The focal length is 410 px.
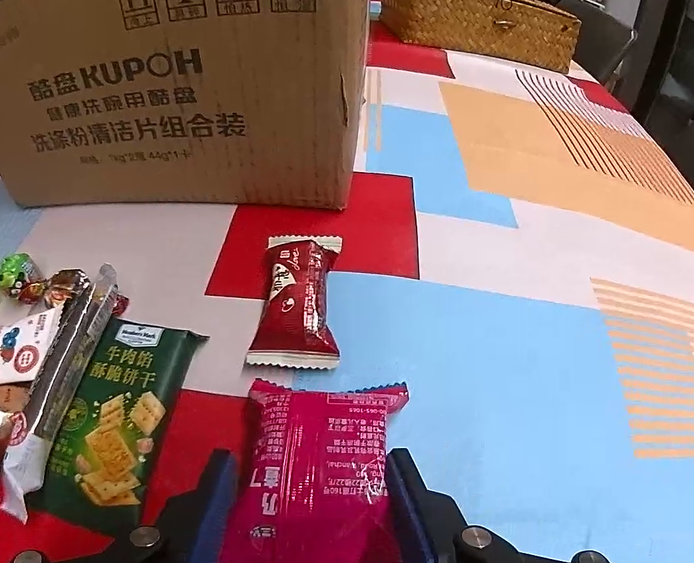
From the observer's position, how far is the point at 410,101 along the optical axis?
32.0cm

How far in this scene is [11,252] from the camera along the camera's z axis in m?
0.195

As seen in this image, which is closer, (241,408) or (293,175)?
(241,408)

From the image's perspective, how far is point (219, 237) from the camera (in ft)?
0.656

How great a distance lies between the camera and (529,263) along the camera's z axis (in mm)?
201

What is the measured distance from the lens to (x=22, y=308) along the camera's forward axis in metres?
0.167

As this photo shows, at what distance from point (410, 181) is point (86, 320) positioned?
7.37 inches

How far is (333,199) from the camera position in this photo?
20.7cm

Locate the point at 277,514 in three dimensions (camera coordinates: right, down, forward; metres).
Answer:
(-0.018, 0.061, 0.095)

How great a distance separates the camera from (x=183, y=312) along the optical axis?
0.555 ft

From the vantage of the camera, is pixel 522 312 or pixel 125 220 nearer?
pixel 522 312

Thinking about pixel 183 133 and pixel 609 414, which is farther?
pixel 183 133

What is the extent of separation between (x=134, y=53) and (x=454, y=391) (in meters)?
0.196

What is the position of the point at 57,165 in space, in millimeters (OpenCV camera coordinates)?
(-165, -76, 191)

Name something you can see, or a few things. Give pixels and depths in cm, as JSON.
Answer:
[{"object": "magenta snack pouch", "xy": [321, 476], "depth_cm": 10.2}]

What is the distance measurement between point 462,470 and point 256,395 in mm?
77

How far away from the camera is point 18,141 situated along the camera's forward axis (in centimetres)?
17.4

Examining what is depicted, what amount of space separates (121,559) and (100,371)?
9.8 cm
